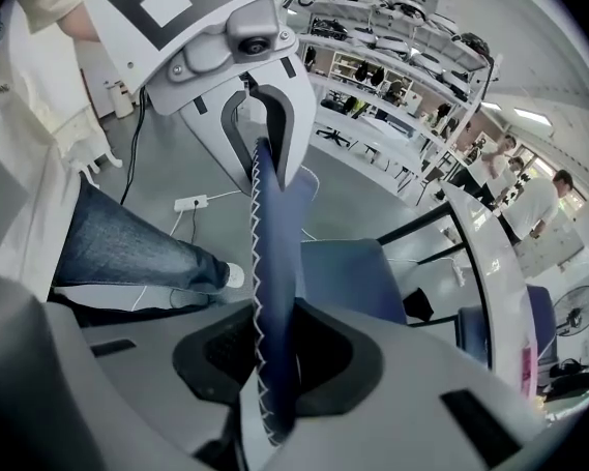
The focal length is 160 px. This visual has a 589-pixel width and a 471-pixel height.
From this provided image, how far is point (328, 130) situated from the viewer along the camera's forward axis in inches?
110.17

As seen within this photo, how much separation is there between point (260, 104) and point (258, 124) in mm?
304

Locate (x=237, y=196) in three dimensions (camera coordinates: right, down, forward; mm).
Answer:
(-463, -318, 1191)

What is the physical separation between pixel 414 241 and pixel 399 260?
0.359 meters

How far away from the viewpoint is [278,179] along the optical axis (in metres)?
0.130

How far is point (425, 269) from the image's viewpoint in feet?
3.981

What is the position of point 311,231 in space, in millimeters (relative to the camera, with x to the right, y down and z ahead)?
(127, -31, 1191)

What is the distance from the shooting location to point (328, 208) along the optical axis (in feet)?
4.405

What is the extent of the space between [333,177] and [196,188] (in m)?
1.354

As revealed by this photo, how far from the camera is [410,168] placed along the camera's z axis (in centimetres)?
135.8

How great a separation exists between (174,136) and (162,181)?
91.4 cm

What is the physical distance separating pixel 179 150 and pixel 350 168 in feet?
6.595

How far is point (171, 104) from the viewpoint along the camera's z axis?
0.074m

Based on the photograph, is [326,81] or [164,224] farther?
[326,81]

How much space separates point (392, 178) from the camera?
2.134m

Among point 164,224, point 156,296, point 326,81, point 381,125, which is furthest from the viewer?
point 381,125

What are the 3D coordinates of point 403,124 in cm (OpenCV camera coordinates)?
(265.1, -257.1, 279.5)

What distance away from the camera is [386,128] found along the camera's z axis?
76.68 inches

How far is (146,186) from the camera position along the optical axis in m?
1.039

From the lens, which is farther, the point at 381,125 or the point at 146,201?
the point at 381,125

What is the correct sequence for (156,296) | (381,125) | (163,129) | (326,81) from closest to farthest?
(156,296), (326,81), (163,129), (381,125)

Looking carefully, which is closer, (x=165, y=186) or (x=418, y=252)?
(x=165, y=186)

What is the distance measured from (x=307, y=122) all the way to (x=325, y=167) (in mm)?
1733
